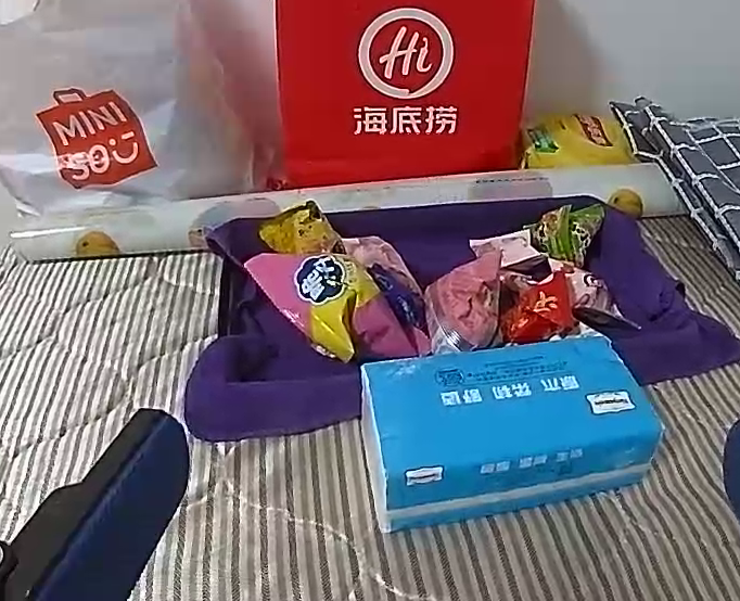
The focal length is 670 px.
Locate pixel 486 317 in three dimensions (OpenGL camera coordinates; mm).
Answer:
(74, -11, -423)

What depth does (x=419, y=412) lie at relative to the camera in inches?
13.64

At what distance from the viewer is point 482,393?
0.35 meters

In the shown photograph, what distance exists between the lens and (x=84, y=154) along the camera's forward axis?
1.764 feet

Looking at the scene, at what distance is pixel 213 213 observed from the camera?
55.6 centimetres

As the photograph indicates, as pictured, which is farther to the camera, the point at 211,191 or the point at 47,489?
the point at 211,191

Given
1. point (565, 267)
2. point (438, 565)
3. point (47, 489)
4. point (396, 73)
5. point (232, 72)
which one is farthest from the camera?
point (232, 72)

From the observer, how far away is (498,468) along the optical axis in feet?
1.08

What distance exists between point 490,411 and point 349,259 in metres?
0.15

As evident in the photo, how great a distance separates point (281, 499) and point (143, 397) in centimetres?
13.1

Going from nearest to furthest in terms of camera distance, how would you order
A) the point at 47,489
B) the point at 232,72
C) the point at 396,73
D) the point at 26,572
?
the point at 26,572 → the point at 47,489 → the point at 396,73 → the point at 232,72

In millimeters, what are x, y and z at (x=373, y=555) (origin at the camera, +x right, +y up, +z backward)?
(-1, -137, -340)

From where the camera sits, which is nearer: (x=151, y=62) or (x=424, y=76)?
(x=151, y=62)

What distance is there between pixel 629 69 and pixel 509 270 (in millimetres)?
351

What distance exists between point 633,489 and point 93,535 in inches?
14.04

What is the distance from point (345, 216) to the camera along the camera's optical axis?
1.845 ft

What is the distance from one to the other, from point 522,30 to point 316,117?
0.20m

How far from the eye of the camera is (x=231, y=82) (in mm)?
654

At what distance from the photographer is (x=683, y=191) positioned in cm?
58.7

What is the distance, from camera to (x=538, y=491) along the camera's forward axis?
34.9 cm

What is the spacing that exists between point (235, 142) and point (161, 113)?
8.7cm

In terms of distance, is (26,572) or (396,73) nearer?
(26,572)

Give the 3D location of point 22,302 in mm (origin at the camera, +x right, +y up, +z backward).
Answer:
(-301, -8, -521)
